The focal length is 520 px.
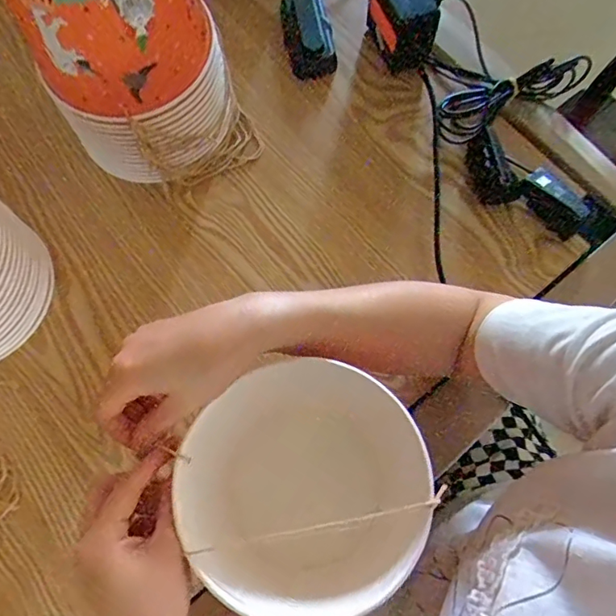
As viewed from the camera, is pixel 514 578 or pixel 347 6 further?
pixel 347 6

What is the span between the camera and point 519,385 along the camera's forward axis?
36.5 centimetres

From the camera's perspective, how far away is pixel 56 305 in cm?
50.7

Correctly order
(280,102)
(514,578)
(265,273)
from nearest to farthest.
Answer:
(514,578)
(265,273)
(280,102)

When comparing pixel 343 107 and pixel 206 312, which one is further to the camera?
pixel 343 107

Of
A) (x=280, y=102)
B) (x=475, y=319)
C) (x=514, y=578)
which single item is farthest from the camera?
(x=280, y=102)

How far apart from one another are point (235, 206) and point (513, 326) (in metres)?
0.302

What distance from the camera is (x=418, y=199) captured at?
0.533m

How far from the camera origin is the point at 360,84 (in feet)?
1.919

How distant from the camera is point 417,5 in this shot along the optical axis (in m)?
0.543

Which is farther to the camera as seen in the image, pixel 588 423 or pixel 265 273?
pixel 265 273

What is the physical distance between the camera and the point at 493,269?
0.521 metres

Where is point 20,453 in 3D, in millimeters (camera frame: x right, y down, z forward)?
(-254, 129, 459)

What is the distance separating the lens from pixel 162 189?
0.541m

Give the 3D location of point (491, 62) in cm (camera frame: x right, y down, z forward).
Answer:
(22.2, -29.7, 62.8)

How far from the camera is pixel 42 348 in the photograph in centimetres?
49.2

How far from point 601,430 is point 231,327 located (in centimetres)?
23.2

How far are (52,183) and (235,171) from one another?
0.192m

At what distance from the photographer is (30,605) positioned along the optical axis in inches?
16.77

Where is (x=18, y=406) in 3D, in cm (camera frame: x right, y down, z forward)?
(-26.2, 8.9, 47.1)

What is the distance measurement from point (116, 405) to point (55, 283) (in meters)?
0.244

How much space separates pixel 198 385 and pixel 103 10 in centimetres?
27.0

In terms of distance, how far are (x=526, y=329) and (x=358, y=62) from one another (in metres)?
0.387
